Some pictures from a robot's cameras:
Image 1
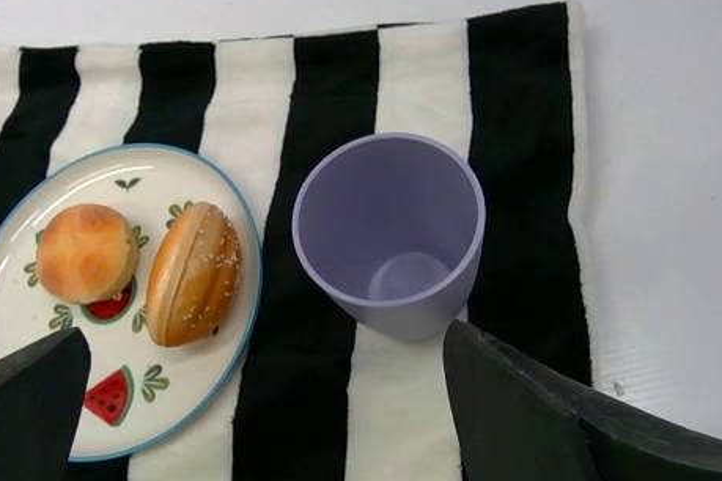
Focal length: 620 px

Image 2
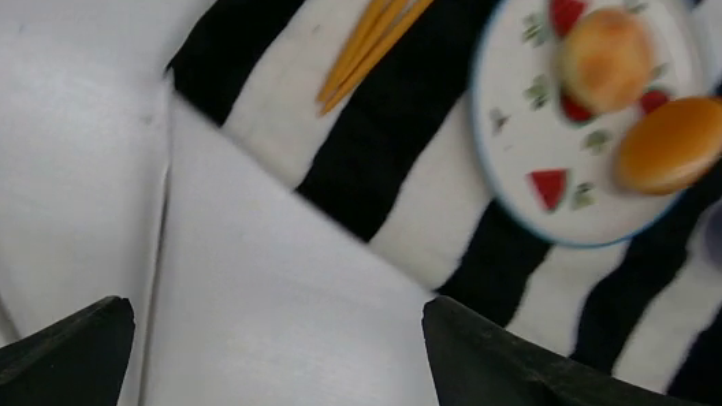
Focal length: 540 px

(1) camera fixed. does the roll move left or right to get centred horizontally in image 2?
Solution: Left.
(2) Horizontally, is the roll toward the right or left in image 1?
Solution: Left.
